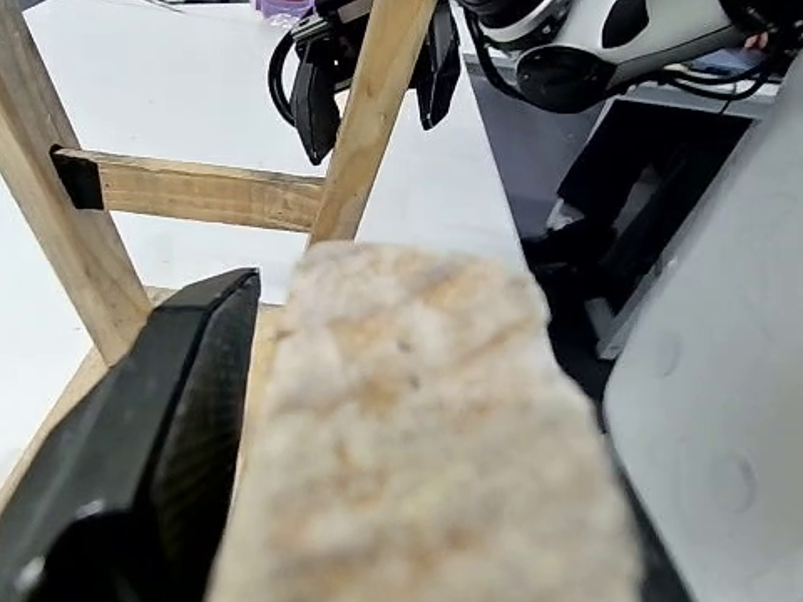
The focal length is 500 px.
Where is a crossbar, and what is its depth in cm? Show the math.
Location: (201, 191)
Edges: (61, 176), (319, 205)
Span in the image = √((319 − 61)² + (205 − 176)²) = 260 px
Real span ≈ 10.3 cm
Depth = focal length × real span ÷ span in the image = 500 × 10.3 ÷ 260 = 19.8 cm
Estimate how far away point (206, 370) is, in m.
0.068
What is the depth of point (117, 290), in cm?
25.1
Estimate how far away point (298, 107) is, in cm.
27.3
